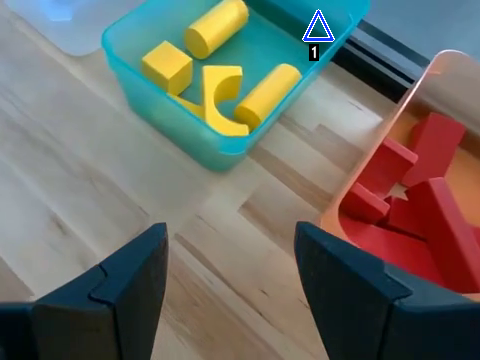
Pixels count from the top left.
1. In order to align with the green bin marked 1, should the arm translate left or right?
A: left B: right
B
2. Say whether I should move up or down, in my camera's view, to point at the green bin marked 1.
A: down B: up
B
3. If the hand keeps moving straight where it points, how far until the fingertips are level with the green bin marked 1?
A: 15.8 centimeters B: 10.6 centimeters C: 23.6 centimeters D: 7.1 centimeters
C
